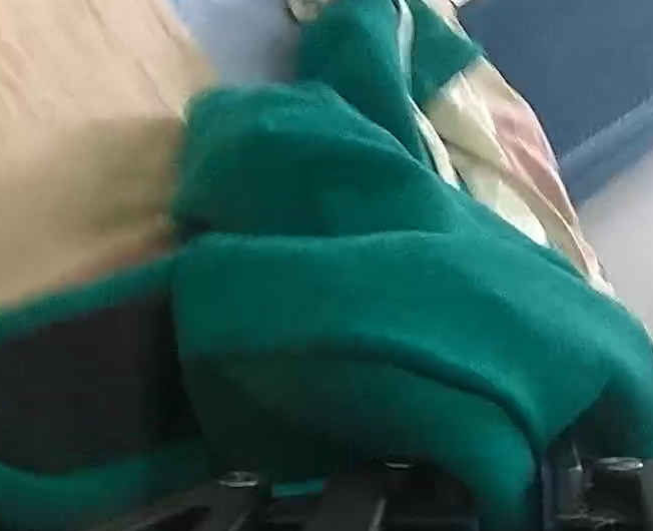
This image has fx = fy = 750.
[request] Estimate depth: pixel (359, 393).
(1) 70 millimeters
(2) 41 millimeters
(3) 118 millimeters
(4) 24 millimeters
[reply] (3) 118 millimeters
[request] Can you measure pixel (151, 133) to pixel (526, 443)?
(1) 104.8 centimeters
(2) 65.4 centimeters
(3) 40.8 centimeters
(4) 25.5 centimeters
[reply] (4) 25.5 centimeters
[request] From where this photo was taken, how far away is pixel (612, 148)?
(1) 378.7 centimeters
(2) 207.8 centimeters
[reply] (2) 207.8 centimeters
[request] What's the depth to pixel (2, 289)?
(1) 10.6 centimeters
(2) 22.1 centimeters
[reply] (2) 22.1 centimeters
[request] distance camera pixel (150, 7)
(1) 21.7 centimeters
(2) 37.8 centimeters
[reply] (2) 37.8 centimeters
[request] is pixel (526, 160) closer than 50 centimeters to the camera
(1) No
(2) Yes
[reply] (1) No
